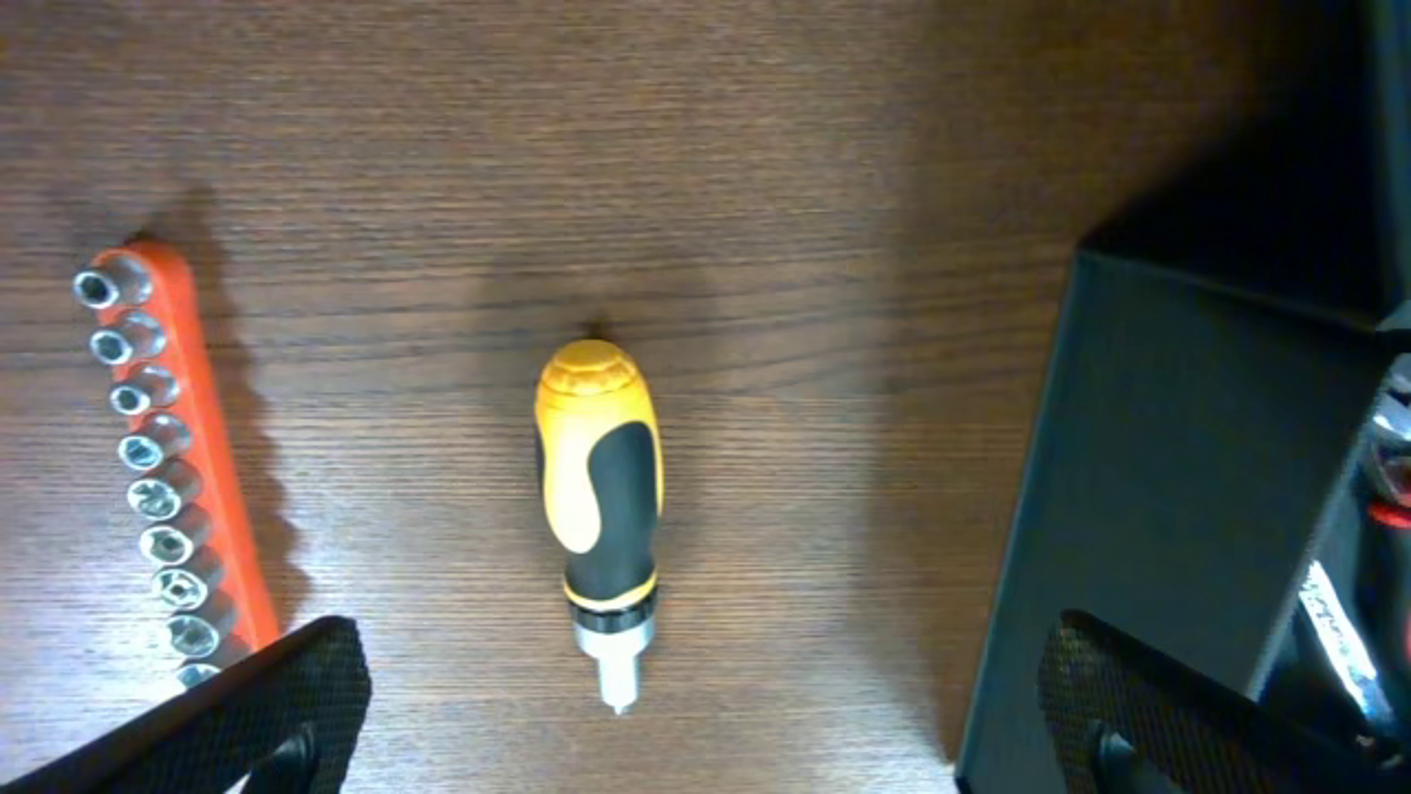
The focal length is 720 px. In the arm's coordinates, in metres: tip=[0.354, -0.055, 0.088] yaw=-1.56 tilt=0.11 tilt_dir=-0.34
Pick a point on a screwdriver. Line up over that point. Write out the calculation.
Screwdriver: at (596, 417)
Spot straight below the gripper: (690, 396)
Gap right in the picture ≈ -0.022 m
Gap up in the picture ≈ 0.006 m (as if seen from straight overhead; perspective puts the point's pixel below the landing spot)
Picture right, in the arm's axes = (cos(yaw), sin(yaw)) = (cos(-1.56), sin(-1.56)) = (0.011, -1.000)
Picture up, in the arm's axes = (-sin(yaw), cos(yaw)) = (1.000, 0.011)
Move = gap right × picture right + gap up × picture up = -0.022 × (0.011, -1.000) + 0.006 × (1.000, 0.011) = (0.006, 0.022) m
New position = tip + move = (0.354, -0.055) + (0.006, 0.022) = (0.360, -0.033) m
Length of the move = √(0.006² + 0.022²) = 0.023 m
Lined up to begin with (within 0.02 m)? 0.023 ≥ 0.02, so no
